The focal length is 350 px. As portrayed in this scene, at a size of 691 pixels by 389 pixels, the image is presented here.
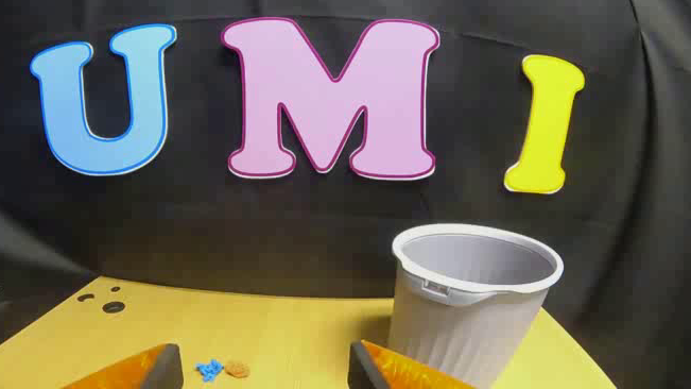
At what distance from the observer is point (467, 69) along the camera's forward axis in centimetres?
58.8

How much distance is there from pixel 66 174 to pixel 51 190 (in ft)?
0.227

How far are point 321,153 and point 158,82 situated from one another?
0.341m

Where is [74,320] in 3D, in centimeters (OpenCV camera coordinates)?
(-55.8, 31.4, 50.6)

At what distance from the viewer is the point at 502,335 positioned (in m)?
0.360

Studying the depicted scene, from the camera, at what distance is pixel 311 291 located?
742 millimetres

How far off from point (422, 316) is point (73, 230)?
75.4 cm

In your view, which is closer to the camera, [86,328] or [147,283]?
[86,328]

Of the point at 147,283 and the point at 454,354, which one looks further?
the point at 147,283

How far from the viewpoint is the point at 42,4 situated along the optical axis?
1.299 feet

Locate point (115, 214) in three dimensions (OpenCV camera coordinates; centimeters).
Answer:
(-49.6, 4.8, 61.5)

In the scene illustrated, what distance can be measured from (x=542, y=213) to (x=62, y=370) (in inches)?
40.91

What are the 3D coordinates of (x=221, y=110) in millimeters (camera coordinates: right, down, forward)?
(-220, -178, 573)

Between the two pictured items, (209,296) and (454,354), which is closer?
(454,354)

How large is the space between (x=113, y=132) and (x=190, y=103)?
0.174m

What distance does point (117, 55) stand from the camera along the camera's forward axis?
0.488m

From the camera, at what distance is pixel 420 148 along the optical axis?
0.633 meters

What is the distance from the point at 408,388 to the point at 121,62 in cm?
69.1

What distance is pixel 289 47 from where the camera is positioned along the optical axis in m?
0.542

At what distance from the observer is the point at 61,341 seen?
42.3 centimetres

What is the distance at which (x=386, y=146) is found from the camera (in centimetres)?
62.6
